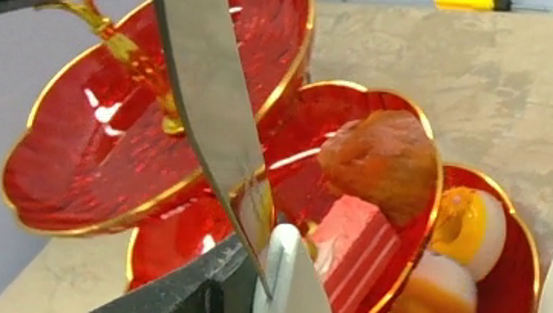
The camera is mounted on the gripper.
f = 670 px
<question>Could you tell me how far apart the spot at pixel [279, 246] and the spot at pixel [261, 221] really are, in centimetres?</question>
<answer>0.6 centimetres.</answer>
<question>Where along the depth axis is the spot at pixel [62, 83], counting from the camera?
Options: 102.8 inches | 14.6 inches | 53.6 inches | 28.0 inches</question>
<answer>14.6 inches</answer>
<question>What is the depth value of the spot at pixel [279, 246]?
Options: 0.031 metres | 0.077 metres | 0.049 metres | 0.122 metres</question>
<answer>0.122 metres</answer>
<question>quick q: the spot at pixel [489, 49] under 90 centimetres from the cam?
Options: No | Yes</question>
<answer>Yes</answer>
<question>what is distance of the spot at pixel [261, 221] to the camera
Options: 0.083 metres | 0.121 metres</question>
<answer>0.121 metres</answer>
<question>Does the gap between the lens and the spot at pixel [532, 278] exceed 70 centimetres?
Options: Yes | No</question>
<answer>No</answer>
